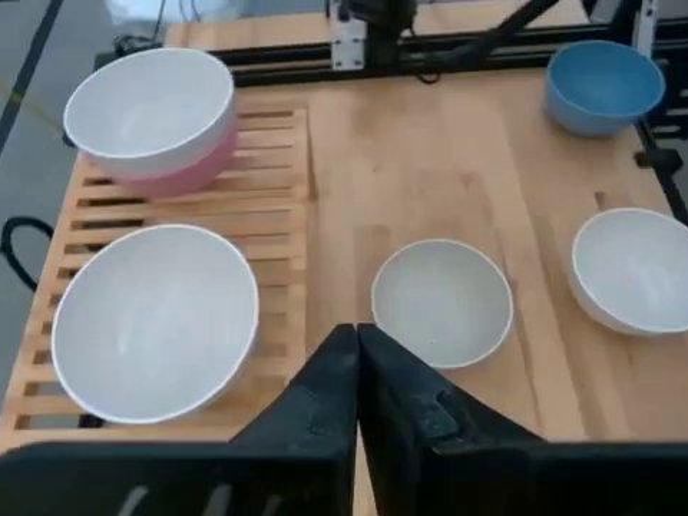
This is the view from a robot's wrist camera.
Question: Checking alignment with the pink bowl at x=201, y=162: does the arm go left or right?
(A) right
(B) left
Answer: B

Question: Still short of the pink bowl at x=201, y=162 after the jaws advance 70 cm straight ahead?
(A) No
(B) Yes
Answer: A

